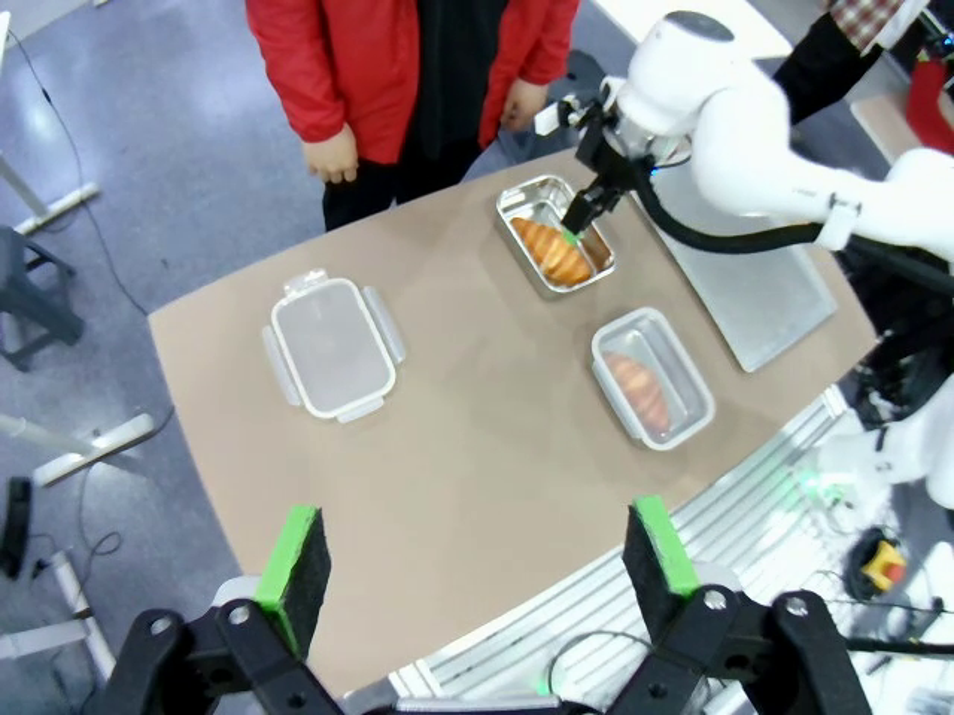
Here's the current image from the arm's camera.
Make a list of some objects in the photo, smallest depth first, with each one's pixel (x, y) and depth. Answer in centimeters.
clear plastic container: [334, 349]; 72.4 cm
croissant: [638, 383]; 73.8 cm
clear plastic container: [640, 365]; 75.5 cm
croissant: [564, 264]; 78.3 cm
stainless steel container: [546, 200]; 84.4 cm
gray metal tray: [762, 304]; 86.8 cm
gray stool: [49, 310]; 132.9 cm
gray stool: [583, 78]; 159.7 cm

